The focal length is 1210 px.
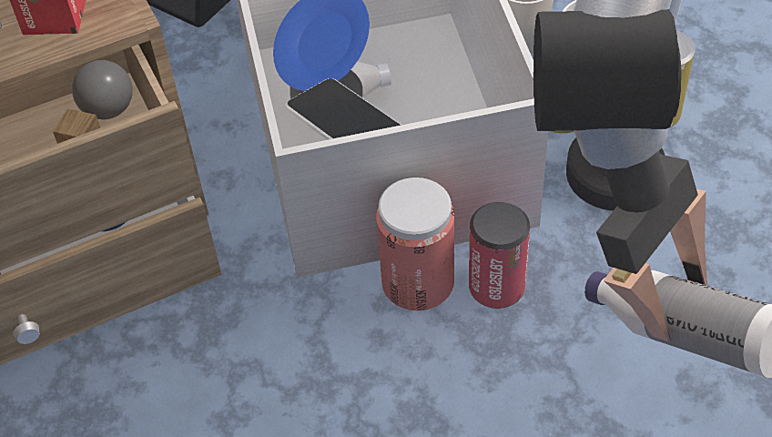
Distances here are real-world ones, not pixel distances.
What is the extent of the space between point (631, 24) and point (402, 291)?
55.2 centimetres

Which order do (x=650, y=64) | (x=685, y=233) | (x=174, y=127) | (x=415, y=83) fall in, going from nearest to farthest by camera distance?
(x=650, y=64)
(x=685, y=233)
(x=174, y=127)
(x=415, y=83)

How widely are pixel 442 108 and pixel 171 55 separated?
1.286ft

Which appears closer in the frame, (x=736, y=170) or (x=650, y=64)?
(x=650, y=64)

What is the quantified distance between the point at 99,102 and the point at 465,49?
540 millimetres

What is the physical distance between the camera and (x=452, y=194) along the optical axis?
4.550 ft

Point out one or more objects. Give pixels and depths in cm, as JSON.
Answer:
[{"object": "ball", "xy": [102, 89], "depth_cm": 133.5}, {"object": "plate", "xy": [319, 41], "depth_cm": 157.0}]

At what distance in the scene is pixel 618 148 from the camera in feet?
3.08

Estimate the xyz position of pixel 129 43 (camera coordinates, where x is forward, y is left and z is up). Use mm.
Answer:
(1258, 265, 182)

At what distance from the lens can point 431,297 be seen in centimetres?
138.3

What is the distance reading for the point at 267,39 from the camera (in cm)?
167.0

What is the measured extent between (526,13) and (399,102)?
0.20 m

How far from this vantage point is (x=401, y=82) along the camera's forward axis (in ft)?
5.35

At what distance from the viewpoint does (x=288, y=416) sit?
132.9 centimetres

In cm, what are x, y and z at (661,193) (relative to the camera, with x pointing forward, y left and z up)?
(98.8, -22.4, 2.0)

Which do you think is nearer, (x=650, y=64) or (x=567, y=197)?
(x=650, y=64)

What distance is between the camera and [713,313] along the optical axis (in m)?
1.05

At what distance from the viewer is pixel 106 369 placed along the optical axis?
137.7 centimetres
